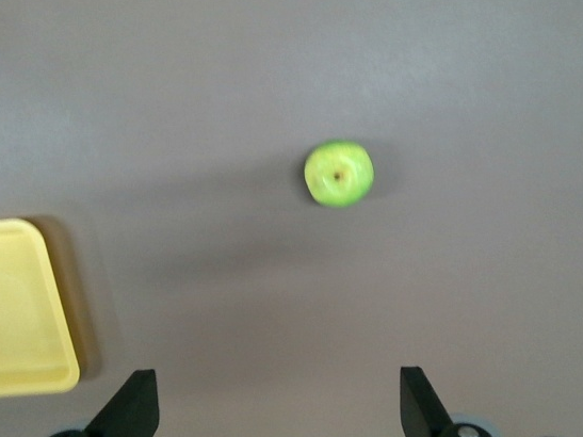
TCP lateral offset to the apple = 50mm right
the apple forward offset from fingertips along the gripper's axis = 317mm
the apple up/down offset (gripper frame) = 87mm up
